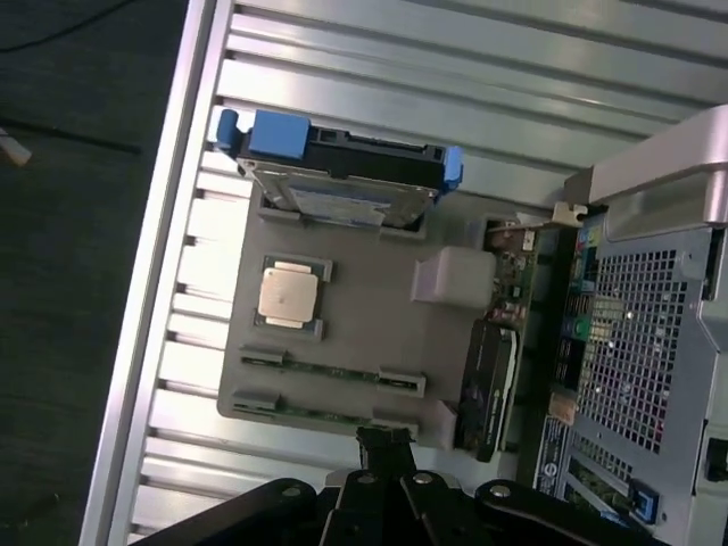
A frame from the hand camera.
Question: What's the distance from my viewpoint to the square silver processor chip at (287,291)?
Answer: 35 cm.

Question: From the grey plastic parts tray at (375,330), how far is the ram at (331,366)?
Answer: 5 cm.

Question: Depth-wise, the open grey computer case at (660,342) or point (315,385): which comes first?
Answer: The open grey computer case at (660,342).

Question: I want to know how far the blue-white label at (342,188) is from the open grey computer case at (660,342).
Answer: 20 cm.

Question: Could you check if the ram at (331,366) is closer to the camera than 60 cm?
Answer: Yes.

